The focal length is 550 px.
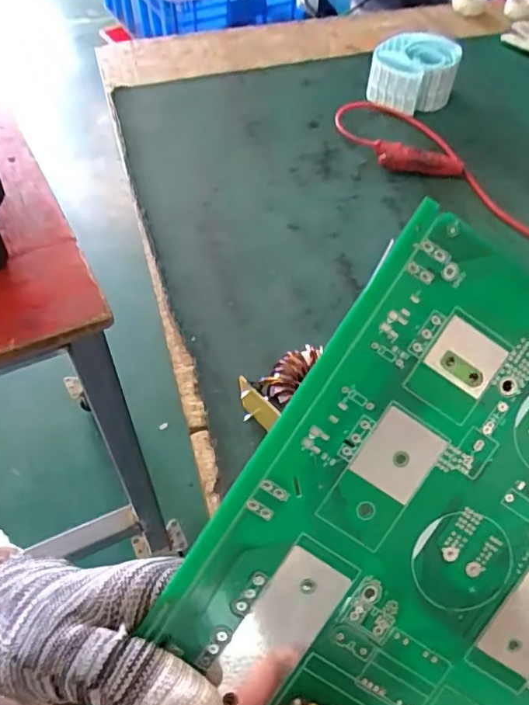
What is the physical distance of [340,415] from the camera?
18.3 centimetres

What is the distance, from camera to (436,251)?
0.614ft

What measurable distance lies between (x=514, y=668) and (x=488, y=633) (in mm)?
16

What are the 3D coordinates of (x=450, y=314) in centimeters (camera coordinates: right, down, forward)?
(6.2, -1.1, 18.7)

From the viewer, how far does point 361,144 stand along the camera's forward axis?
0.61 m

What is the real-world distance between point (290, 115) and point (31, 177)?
28.6 cm

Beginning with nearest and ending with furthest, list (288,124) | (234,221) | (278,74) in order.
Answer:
(234,221)
(288,124)
(278,74)

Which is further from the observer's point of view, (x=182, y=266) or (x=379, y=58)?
(x=379, y=58)

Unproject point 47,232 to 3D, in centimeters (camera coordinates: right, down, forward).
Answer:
(-19.8, -10.4, 52.0)

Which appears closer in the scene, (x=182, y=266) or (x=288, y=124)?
(x=182, y=266)

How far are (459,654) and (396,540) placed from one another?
4.8cm

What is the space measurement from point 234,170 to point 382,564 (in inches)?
19.33

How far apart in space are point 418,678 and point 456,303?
0.13m

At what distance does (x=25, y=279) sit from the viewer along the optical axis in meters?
0.48

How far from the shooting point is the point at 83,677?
161mm

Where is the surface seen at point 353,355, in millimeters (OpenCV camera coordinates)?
(30, 2, 184)

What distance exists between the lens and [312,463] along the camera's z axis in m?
0.18

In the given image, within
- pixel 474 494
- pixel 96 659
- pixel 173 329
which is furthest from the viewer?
pixel 173 329

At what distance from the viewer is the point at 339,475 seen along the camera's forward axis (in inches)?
7.13

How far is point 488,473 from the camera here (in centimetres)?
18.4

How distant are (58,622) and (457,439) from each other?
15.1cm

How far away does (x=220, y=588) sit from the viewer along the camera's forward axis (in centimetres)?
17.6

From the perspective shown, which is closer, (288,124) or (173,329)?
(173,329)
